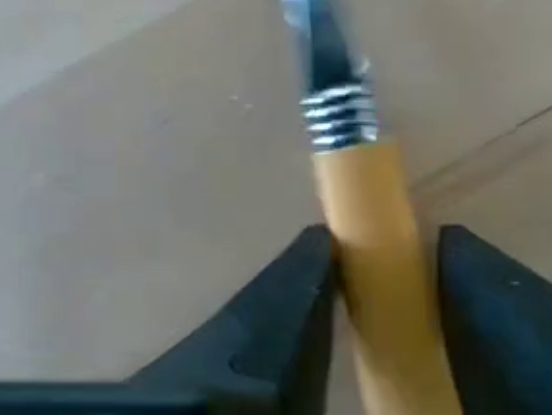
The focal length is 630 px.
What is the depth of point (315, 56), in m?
0.094
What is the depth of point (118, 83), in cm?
9.9
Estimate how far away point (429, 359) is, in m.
0.092
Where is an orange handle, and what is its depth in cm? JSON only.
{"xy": [414, 414], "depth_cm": 9.1}
